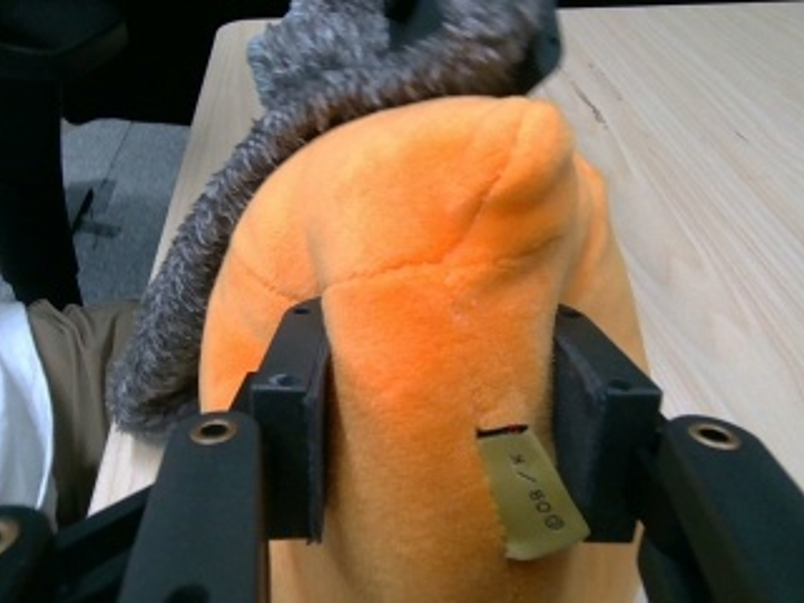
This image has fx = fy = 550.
**Work out which of the small tan label at column 541, row 516 and the grey cloth at column 335, row 71 is closer to the camera.**
the small tan label

**depth of the orange plush toy at column 430, row 219
Use metres.**
0.082 m

**wondering how long the small tan label at column 541, row 516 is
Use metres.**
0.017 m

